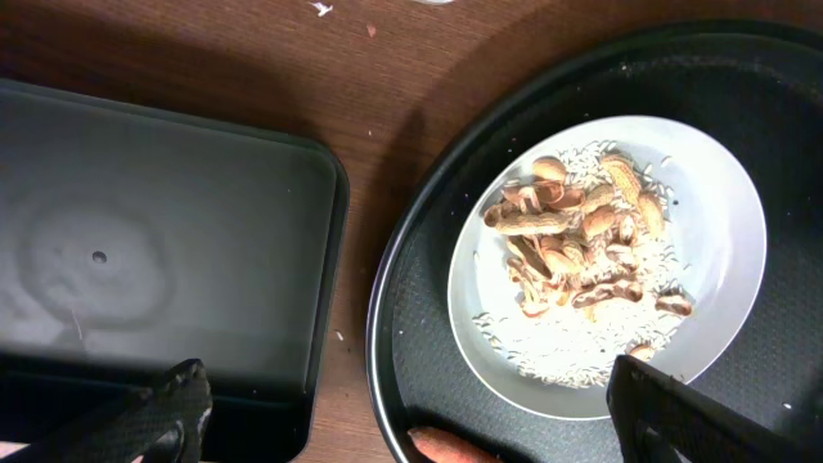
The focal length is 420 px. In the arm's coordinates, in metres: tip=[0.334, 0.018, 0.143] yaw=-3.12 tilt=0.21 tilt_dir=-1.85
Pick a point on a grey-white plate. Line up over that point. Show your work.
Grey-white plate: pixel (720, 257)
Going straight down, the gripper lands at: (396, 234)
Offset right in the image: about 0.202 m
Offset up in the image: about -0.021 m
Image right, in the arm's axes = (cos(yaw), sin(yaw)) = (cos(-3.12), sin(-3.12)) = (-1.000, -0.022)
Image up, in the arm's axes = (-sin(yaw), cos(yaw)) = (0.022, -1.000)
Move = offset right * image right + offset up * image up = 0.202 * (-1.000, -0.022) + (-0.021) * (0.022, -1.000) = (-0.202, 0.017) m
Target = tip + move = (0.334, 0.018) + (-0.202, 0.017) = (0.132, 0.035) m
Distance to move = sqrt((-0.202)^2 + 0.017^2) = 0.203 m
Lined up before moving (within 0.02 m)? 0.203 >= 0.02, so no
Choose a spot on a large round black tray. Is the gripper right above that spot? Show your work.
Large round black tray: pixel (410, 320)
Going straight down, the gripper lands at: (396, 234)
Offset right in the image: about 0.009 m
Offset up in the image: about -0.059 m
Image right, in the arm's axes = (cos(yaw), sin(yaw)) = (cos(-3.12), sin(-3.12)) = (-1.000, -0.022)
Image up, in the arm's axes = (-sin(yaw), cos(yaw)) = (0.022, -1.000)
Move = offset right * image right + offset up * image up = 0.009 * (-1.000, -0.022) + (-0.059) * (0.022, -1.000) = (-0.010, 0.059) m
Target = tip + move = (0.334, 0.018) + (-0.010, 0.059) = (0.324, 0.077) m
Distance to move = sqrt((-0.010)^2 + 0.059^2) = 0.060 m
Lined up (within 0.02 m)? 0.060 >= 0.02, so no
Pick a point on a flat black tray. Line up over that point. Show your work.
Flat black tray: pixel (153, 245)
Going straight down, the gripper lands at: (396, 234)
Offset right in the image: about -0.135 m
Offset up in the image: about -0.009 m
Image right, in the arm's axes = (cos(yaw), sin(yaw)) = (cos(-3.12), sin(-3.12)) = (-1.000, -0.022)
Image up, in the arm's axes = (-sin(yaw), cos(yaw)) = (0.022, -1.000)
Move = offset right * image right + offset up * image up = -0.135 * (-1.000, -0.022) + (-0.009) * (0.022, -1.000) = (0.135, 0.012) m
Target = tip + move = (0.334, 0.018) + (0.135, 0.012) = (0.469, 0.030) m
Distance to move = sqrt(0.135^2 + 0.012^2) = 0.136 m
Lined up before moving (within 0.02 m)? 0.136 >= 0.02, so no
